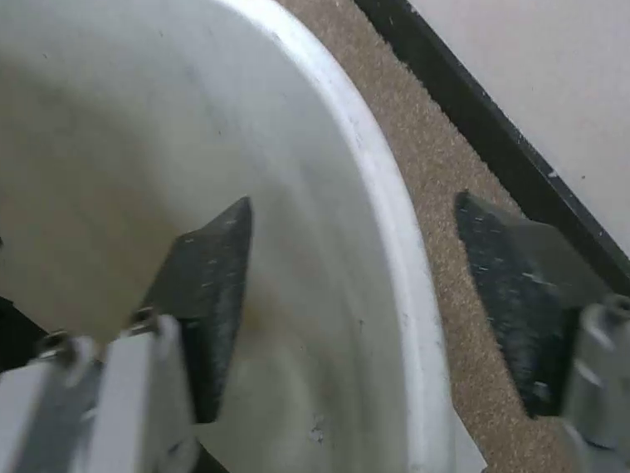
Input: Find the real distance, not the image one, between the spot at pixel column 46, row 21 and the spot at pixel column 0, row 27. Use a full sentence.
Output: The actual distance between the spot at pixel column 46, row 21 and the spot at pixel column 0, row 27 is close to 18 millimeters.
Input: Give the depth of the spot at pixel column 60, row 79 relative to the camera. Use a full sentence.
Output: Measured from the camera, the spot at pixel column 60, row 79 is 173 millimeters away.
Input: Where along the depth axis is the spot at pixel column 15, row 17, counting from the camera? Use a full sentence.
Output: The estimated depth of the spot at pixel column 15, row 17 from the camera is 157 millimeters.
